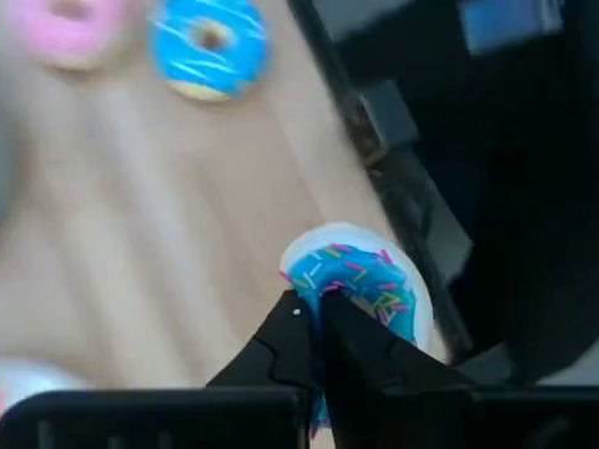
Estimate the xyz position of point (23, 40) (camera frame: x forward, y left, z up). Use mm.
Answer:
(286, 207, 138)

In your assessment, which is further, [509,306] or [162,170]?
[509,306]

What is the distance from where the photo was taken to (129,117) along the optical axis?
11.41 inches

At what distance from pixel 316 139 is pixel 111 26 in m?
0.173

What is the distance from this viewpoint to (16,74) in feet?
0.927

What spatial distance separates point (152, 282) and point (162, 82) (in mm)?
148

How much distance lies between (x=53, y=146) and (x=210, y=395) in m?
0.310

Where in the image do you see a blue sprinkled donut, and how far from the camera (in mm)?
(366, 286), 103 mm

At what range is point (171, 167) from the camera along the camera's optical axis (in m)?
0.290

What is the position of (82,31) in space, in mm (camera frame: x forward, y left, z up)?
(275, 154, 137)

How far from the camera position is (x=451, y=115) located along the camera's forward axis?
1.140ft

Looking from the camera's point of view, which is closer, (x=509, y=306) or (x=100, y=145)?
(x=100, y=145)

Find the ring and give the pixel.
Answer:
(347, 263)

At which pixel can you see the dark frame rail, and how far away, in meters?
[391,150], 0.292 meters

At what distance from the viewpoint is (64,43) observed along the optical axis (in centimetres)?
27.7

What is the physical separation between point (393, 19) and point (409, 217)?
160 mm

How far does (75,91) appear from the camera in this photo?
28.7cm

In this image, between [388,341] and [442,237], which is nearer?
[388,341]

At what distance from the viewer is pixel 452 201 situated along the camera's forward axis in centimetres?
33.5

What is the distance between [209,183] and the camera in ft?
0.959
